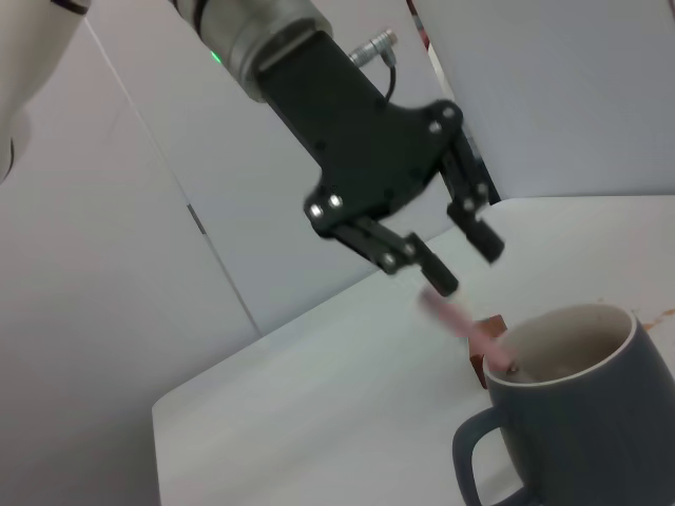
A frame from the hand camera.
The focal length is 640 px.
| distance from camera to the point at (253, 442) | 58.1 cm |
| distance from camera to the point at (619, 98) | 68.9 cm |
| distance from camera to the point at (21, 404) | 79.8 cm |
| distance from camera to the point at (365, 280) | 90.9 cm |
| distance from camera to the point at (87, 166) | 79.1 cm |
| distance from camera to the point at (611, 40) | 65.9 cm |
